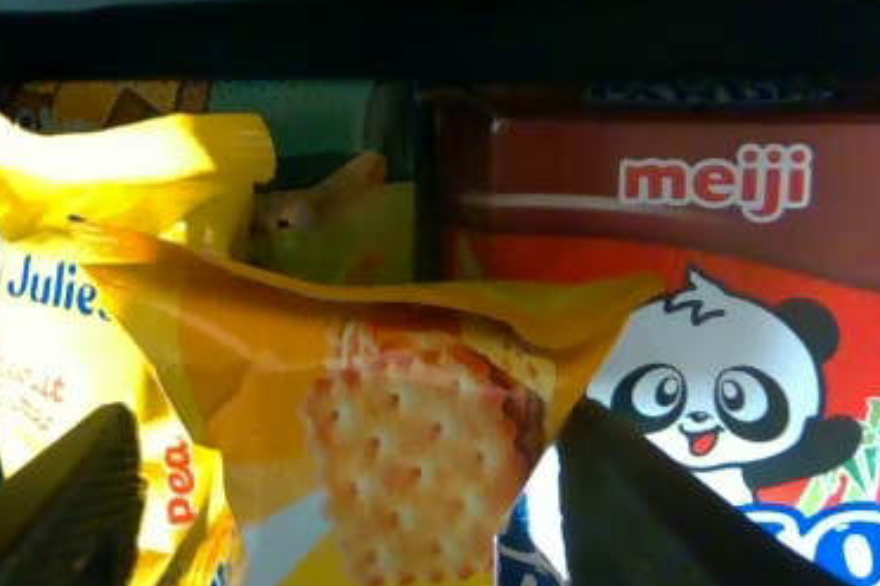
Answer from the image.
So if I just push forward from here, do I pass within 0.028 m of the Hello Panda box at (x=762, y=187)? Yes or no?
No
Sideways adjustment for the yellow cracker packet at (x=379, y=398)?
0.005 m right
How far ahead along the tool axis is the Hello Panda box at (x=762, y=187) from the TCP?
0.017 m
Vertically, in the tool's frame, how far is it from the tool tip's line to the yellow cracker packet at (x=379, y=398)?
0.018 m up
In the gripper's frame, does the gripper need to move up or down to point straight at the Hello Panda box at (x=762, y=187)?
Up
